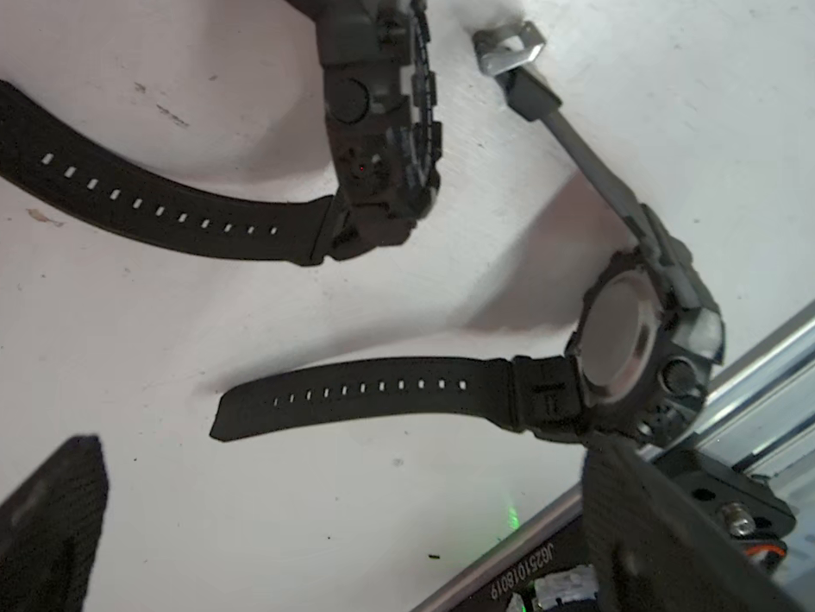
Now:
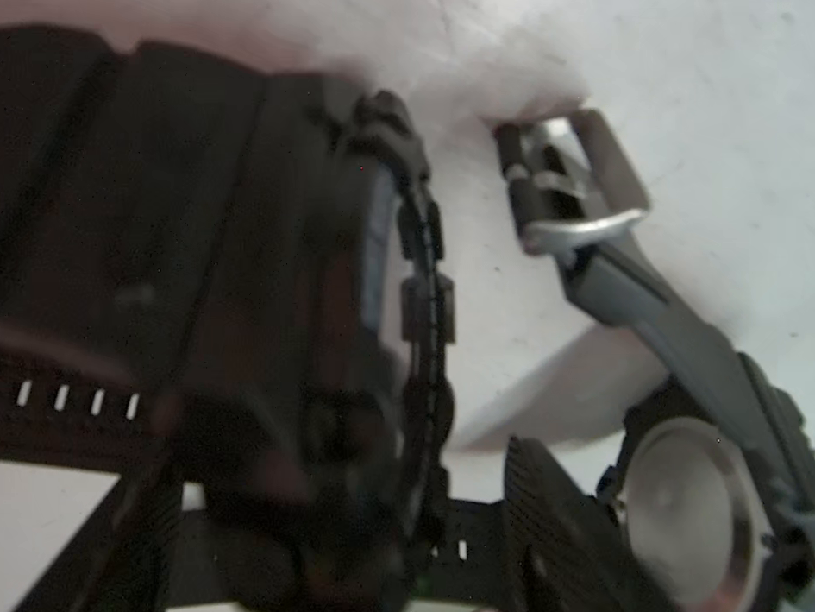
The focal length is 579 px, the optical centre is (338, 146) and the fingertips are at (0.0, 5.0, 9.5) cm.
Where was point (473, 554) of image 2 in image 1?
[471, 387]
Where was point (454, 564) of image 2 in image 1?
[458, 391]
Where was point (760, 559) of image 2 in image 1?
[653, 336]
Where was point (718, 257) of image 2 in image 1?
[628, 144]
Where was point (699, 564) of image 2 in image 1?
[616, 366]
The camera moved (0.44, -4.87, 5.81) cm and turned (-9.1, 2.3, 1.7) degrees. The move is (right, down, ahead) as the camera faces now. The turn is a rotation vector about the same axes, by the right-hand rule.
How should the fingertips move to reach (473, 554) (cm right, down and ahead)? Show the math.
Match in image 1: (471, 387)
Lens distortion: small
With the camera's turn undone = (471, 387) rotated by (9.1, -2.3, -1.7) degrees = (446, 280)
Disparity in y = 280 - 554 = -274 px
Pixels from centre = 280 - 146 = 134 px
Depth = (focal length · move down - pixels from centre · move ahead) / disparity = (579 · (-4.87) - 134 · 5.81) / (-274) = (-2819.73 - 778.54) / (-274) = -3598.27 / (-274) = 13.1 cm
Right of the camera ≈ 3.1 cm
Down from the camera ≈ 8.6 cm
Offset = (right, down, depth) - fingertips = (3.1, 8.6, 13.1) - (0.0, 5.0, 9.5) = (3.1, 3.6, 3.6) cm
Would closing now pinch that exact spot? no
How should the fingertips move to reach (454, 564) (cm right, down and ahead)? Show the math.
Match in image 1: (458, 391)
Lens distortion: small
With the camera's turn undone = (458, 391) rotated by (9.1, -2.3, -1.7) degrees = (434, 284)
Disparity in y = 284 - 564 = -280 px
Pixels from centre = 284 - 146 = 138 px
Depth = (focal length · move down - pixels from centre · move ahead) / disparity = (579 · (-4.87) - 138 · 5.81) / (-280) = (-2819.73 - 801.78) / (-280) = -3621.51 / (-280) = 12.9 cm
Right of the camera ≈ 2.6 cm
Down from the camera ≈ 8.7 cm
Offset = (right, down, depth) - fingertips = (2.6, 8.7, 12.9) - (0.0, 5.0, 9.5) = (2.6, 3.7, 3.4) cm
Would closing now pinch that exact spot? no
